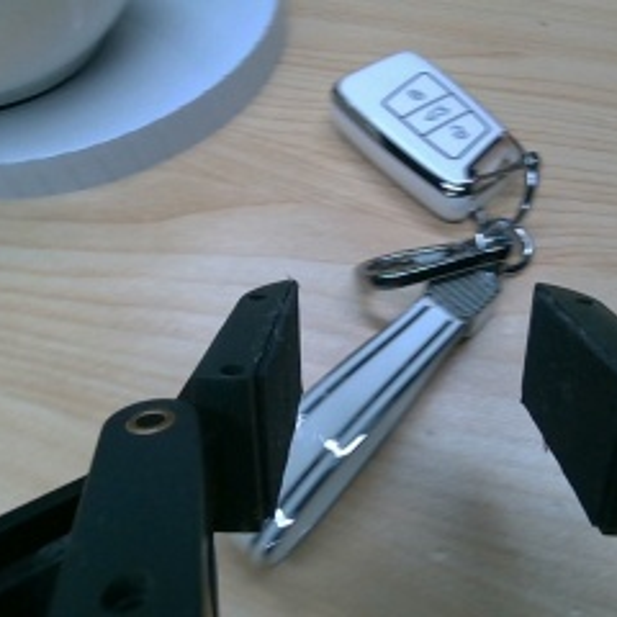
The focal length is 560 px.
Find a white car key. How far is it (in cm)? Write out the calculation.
Location: (410, 119)
Endpoints: (399, 184), (471, 100)
Size in pixels = √((471 - 399)² + (184 - 100)²) = 111 px
Real size ≈ 3.7 cm
Depth = focal length × real size / size in pixels = 560 × 3.7 / 111 = 18.7 cm
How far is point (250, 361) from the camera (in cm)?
7.6
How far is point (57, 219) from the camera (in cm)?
17.9
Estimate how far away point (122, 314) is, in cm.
15.9
